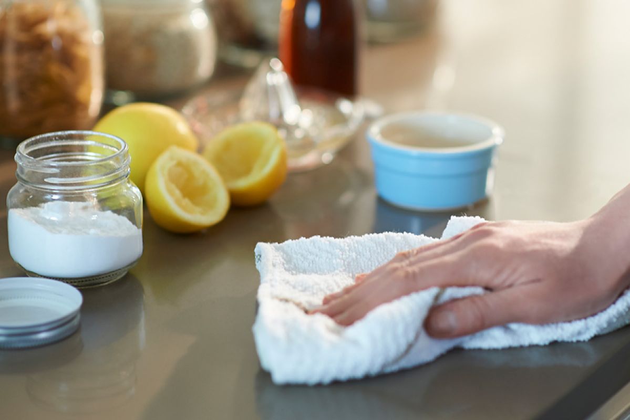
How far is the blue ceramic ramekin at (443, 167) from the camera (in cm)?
95.0
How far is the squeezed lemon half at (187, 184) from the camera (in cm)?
91.1
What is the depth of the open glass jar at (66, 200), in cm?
83.6
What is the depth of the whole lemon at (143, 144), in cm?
94.1
